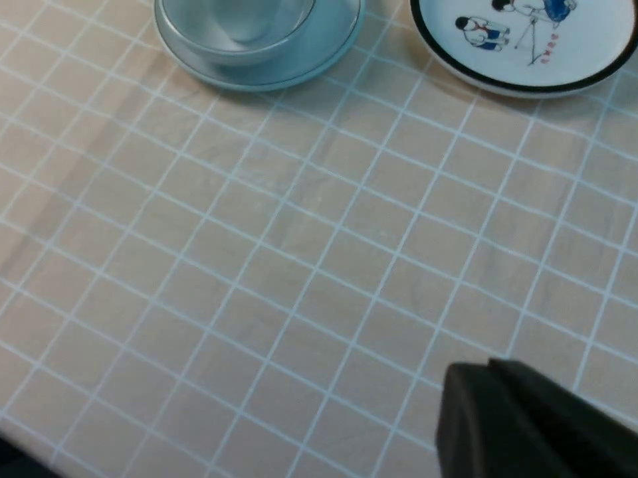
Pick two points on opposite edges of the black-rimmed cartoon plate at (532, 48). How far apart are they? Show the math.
True span ≈ 16.4 cm
Opposite edges: (429, 48), (635, 48)
Apparent span = 635 - 429 = 206 px
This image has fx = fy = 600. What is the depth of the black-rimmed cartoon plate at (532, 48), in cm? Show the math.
Depth = focal length * true span / apparent span = 600 * 16.4 / 206 = 47.8 cm
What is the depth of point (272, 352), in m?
0.430
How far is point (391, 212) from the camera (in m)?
0.467
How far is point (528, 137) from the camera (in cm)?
48.6
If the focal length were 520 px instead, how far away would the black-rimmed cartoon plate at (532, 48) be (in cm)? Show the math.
Depth = focal length * true span / apparent span = 520 * 16.4 / 206 = 41.4 cm
